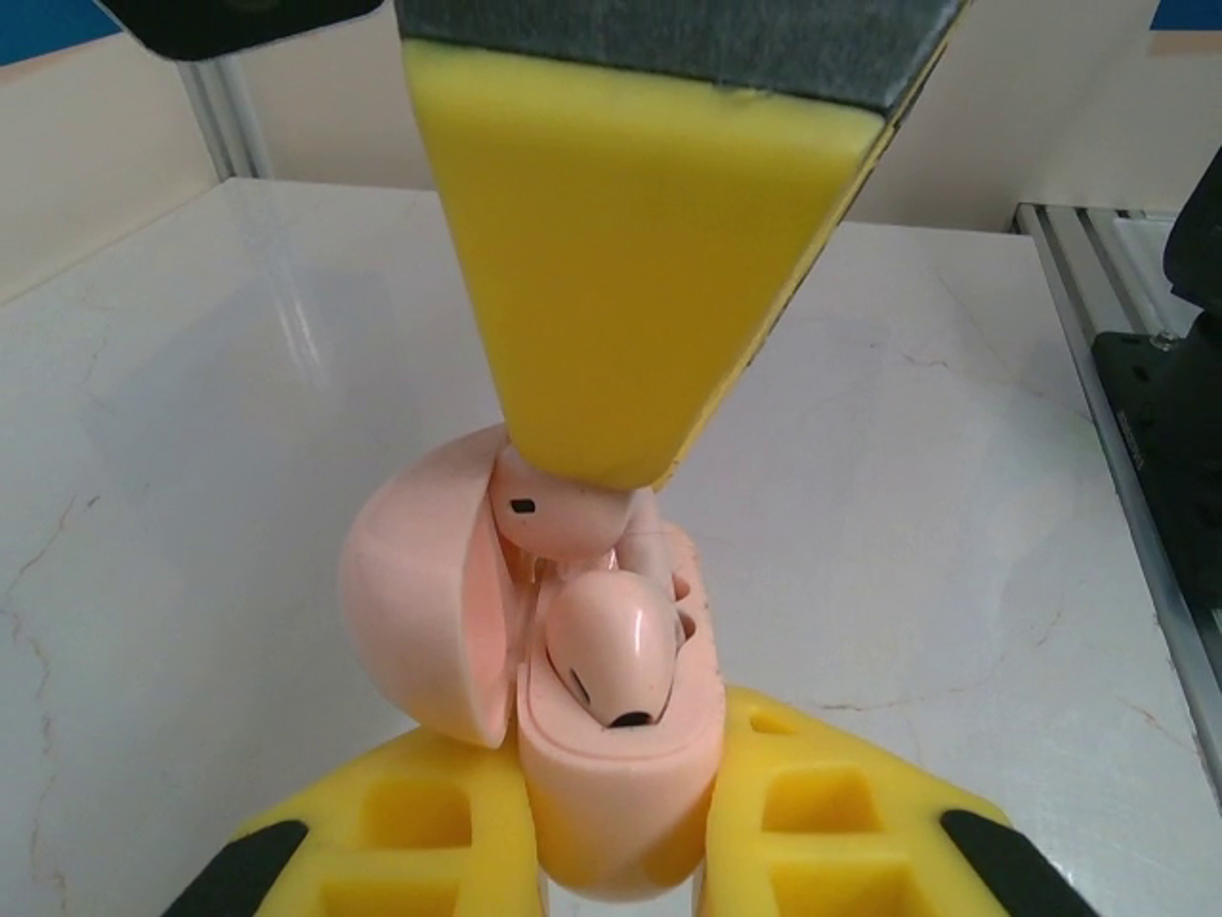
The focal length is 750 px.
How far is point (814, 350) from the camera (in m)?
0.447
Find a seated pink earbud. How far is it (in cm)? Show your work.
Location: (613, 631)
Edge pixels: (612, 572), (612, 726)
Apparent size = 726 - 572 = 154 px
Physical size ≈ 1.5 cm
Depth = focal length × physical size / apparent size = 750 × 1.5 / 154 = 7.3 cm
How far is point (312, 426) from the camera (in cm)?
40.7
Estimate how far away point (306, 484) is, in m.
0.371
